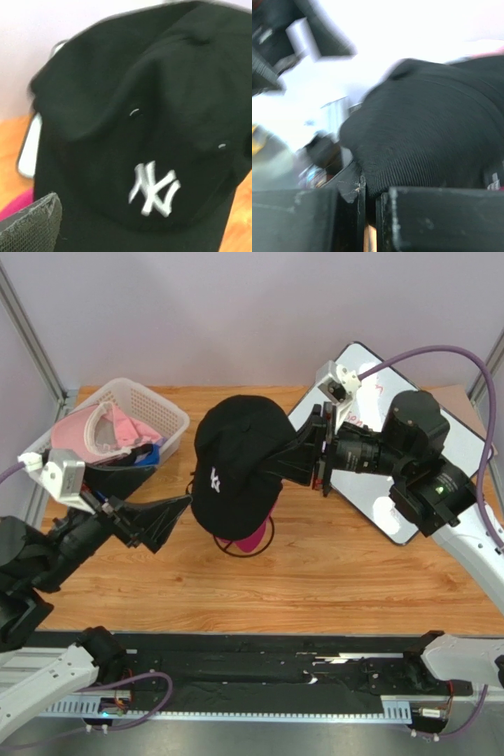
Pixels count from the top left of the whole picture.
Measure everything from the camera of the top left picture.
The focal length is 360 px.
* **measured depth of the surface at (240, 91) (millimetres):** 229
* **camera-to-surface at (132, 36) distance (millimetres):** 257
* **the surface at (242, 109) depth (from camera) (millimetres):** 225
* **the surface at (133, 128) camera depth (millimetres):** 236
* **the surface at (23, 226)–the surface at (133, 128) distance (millimetres):** 132
* **less depth (the surface at (232, 79) vs the surface at (8, 197)):** surface at (232, 79)
* **the surface at (23, 226) distance from lens (millimetres):** 113
